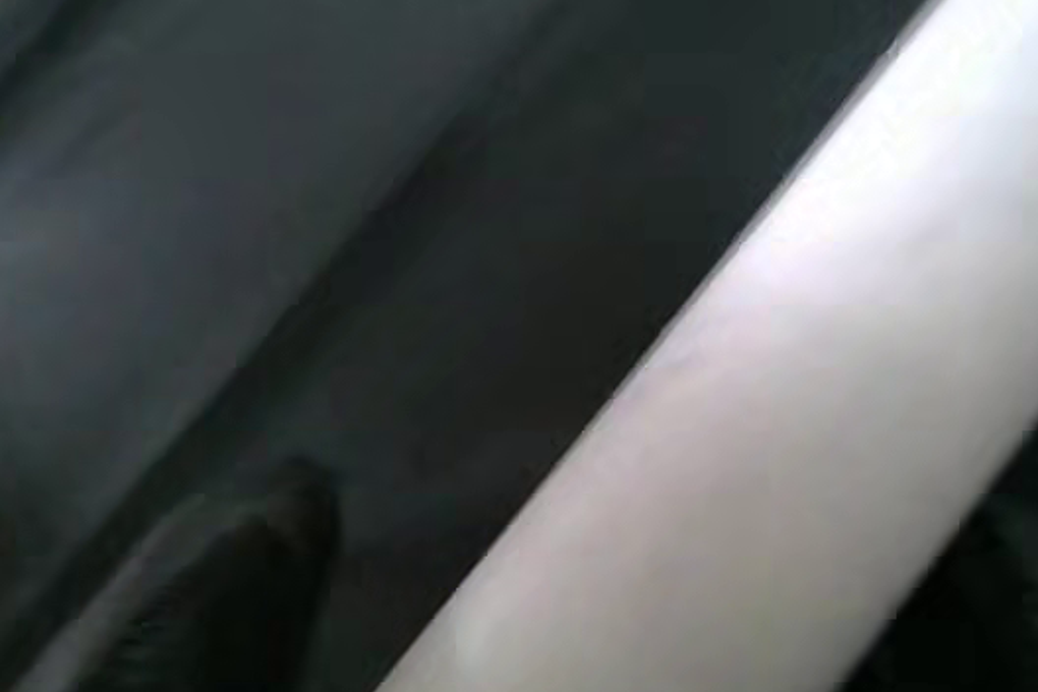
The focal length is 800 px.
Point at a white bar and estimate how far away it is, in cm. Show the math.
Pixel: (738, 480)
Opposite edges: (648, 356), (921, 575)
Size in the image = √((921 − 648)² + (575 − 356)²) = 350 px
Real size ≈ 3.1 cm
Depth = focal length × real size / size in the image = 800 × 3.1 / 350 = 7.1 cm
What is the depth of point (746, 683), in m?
0.07
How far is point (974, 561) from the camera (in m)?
0.07
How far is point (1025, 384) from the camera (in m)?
0.07
